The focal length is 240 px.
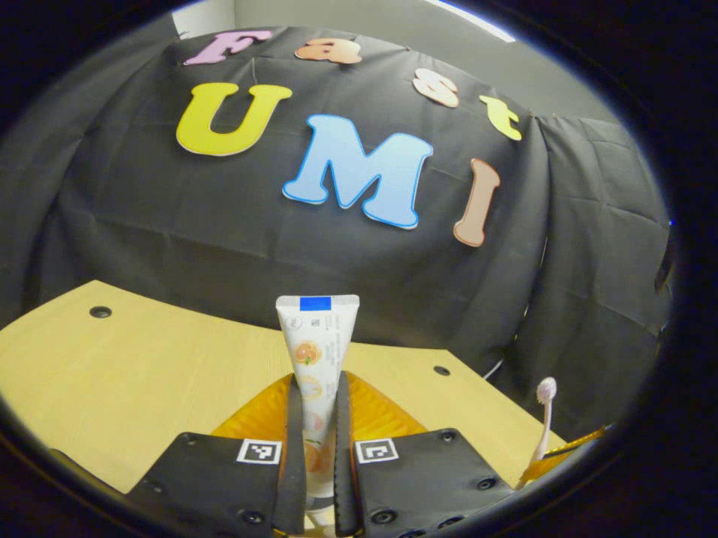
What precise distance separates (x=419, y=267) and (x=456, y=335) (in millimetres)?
297

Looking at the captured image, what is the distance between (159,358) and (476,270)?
870 mm

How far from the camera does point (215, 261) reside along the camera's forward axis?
1.819 feet

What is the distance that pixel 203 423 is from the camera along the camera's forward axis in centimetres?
21.3

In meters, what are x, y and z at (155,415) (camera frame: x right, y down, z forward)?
(-0.269, 0.235, 0.177)

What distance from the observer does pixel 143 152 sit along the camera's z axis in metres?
0.41

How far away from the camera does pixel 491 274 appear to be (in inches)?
27.67

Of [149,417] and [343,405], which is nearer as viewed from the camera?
[343,405]

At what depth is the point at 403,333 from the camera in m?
0.73

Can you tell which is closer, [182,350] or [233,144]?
[182,350]

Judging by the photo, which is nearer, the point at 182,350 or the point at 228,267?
the point at 182,350

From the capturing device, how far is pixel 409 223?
2.219ft

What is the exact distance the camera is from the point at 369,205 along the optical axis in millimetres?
638

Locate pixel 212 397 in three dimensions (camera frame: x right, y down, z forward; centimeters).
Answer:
(-22.4, 23.5, 27.6)

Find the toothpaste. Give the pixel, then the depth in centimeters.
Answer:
[315,350], 10.3 centimeters

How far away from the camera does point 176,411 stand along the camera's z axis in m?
0.21

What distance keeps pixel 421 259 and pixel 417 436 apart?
0.68 meters

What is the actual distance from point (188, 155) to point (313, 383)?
732mm

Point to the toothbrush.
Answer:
[547,391]
